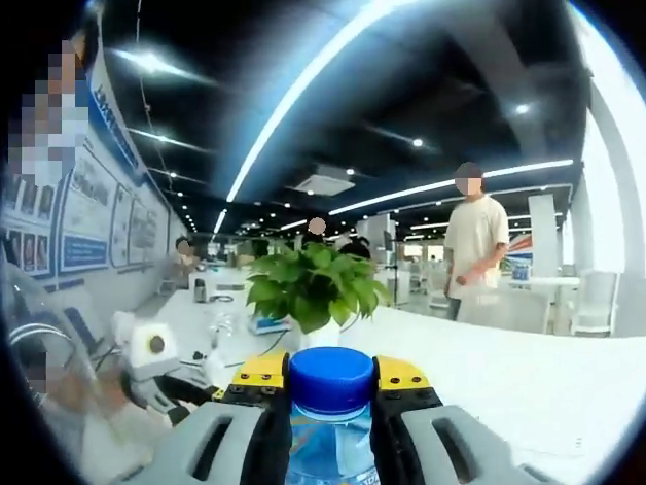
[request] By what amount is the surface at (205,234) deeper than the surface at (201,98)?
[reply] ~3.41 m
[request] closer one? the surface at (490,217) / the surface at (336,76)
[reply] the surface at (490,217)
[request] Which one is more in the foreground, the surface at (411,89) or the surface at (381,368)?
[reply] the surface at (381,368)
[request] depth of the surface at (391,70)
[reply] ~1.68 m
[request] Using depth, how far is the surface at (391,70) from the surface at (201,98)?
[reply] ~2.27 m
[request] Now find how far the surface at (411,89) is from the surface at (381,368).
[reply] ~2.73 m
